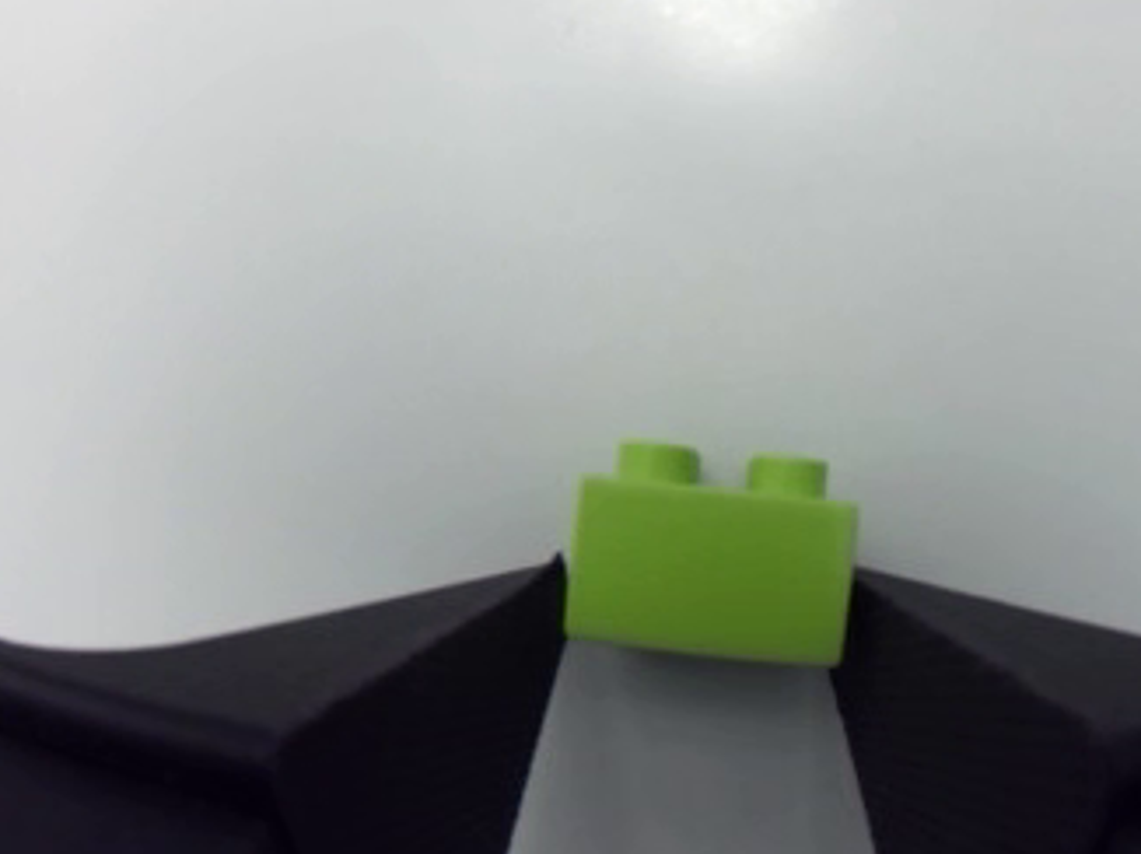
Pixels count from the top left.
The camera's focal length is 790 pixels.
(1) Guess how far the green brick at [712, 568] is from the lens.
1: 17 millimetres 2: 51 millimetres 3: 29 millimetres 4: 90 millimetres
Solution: 4
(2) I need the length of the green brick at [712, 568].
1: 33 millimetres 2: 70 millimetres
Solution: 1
